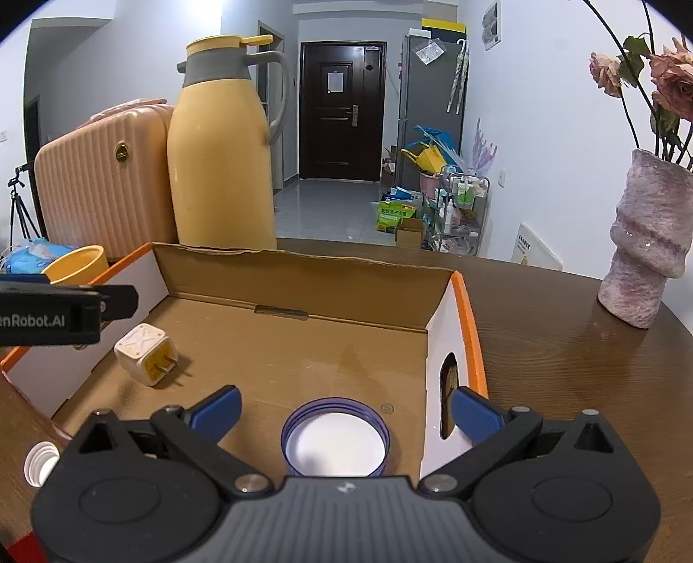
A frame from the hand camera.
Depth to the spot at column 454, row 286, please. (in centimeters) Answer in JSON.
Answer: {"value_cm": 25.1}
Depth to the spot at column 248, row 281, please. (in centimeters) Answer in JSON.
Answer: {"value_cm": 31.3}
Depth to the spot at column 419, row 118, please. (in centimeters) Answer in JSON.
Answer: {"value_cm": 234.1}
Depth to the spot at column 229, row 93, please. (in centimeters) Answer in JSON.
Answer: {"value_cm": 29.4}
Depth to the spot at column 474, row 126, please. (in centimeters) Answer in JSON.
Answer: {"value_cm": 193.9}
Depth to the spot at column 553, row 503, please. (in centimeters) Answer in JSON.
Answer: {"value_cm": 4.3}
